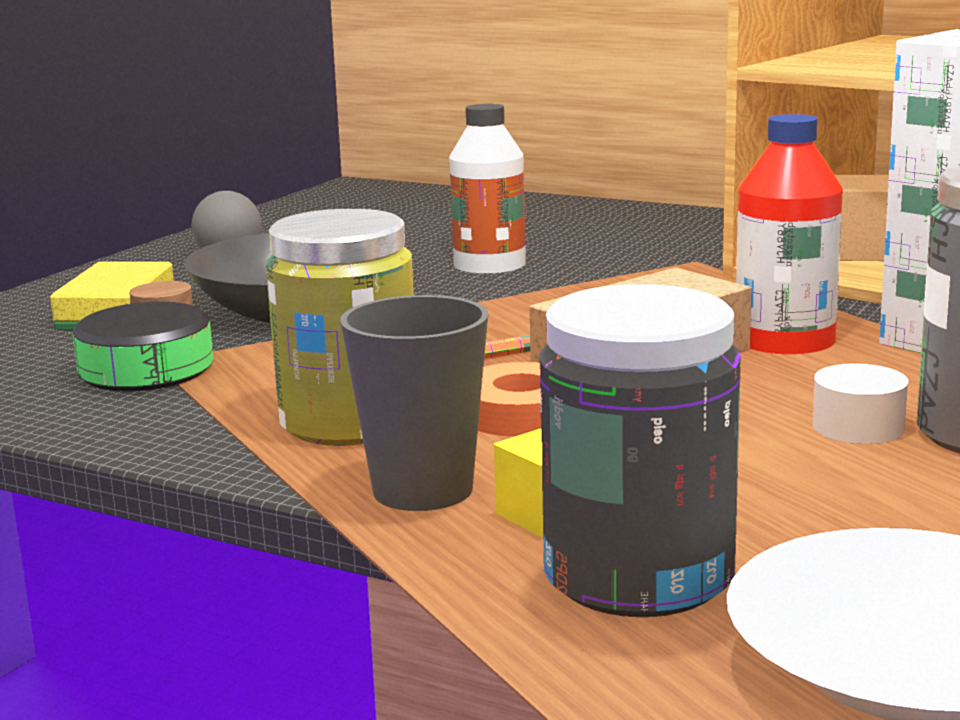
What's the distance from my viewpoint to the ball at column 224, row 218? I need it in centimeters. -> approx. 116.8 cm
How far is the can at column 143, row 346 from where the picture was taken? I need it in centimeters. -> approx. 88.4 cm
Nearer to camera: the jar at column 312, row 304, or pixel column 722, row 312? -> pixel column 722, row 312
